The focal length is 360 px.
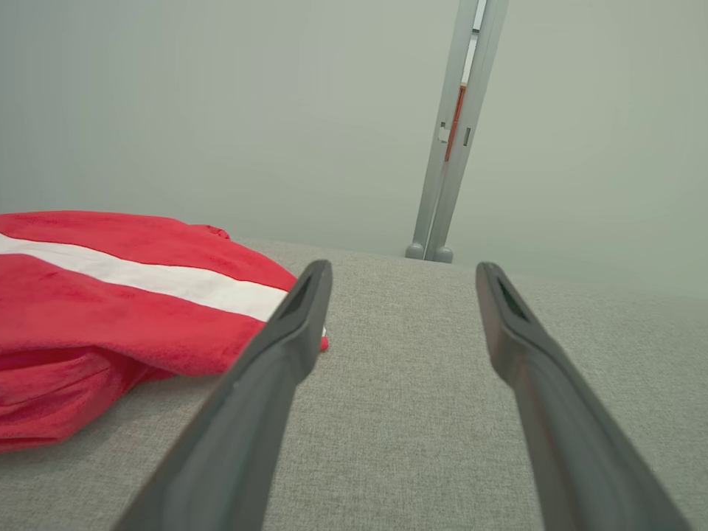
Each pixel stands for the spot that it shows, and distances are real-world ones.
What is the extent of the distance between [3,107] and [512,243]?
105.5 centimetres

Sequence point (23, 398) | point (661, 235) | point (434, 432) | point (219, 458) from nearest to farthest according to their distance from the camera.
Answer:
point (219, 458)
point (23, 398)
point (434, 432)
point (661, 235)

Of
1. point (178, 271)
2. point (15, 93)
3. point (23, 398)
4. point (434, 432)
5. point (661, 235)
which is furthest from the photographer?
point (661, 235)

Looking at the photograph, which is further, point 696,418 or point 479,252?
point 479,252

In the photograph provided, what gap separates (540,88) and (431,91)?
8.16 inches

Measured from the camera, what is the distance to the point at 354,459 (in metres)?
0.224

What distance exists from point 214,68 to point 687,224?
1.050m

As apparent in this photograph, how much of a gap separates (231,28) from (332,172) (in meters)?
0.297

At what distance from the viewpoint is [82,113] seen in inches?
27.37

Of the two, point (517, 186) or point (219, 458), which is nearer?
point (219, 458)

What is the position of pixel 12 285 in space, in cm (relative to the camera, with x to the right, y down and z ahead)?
(-20.2, 1.2, 22.5)

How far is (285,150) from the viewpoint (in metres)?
0.713

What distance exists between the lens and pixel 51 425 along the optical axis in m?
0.199

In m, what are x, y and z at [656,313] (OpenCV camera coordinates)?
(0.376, 0.061, 0.406)

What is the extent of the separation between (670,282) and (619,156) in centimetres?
39.1

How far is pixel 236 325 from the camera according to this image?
0.894ft

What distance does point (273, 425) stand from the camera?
0.230 ft

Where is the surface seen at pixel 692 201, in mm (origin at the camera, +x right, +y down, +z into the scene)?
(755, -142, 703)

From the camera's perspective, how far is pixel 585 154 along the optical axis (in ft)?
2.210

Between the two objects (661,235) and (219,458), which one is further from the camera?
(661,235)

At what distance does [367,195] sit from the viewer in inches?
29.58

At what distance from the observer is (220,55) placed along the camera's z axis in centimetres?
63.5

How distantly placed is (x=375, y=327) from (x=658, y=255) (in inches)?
33.07
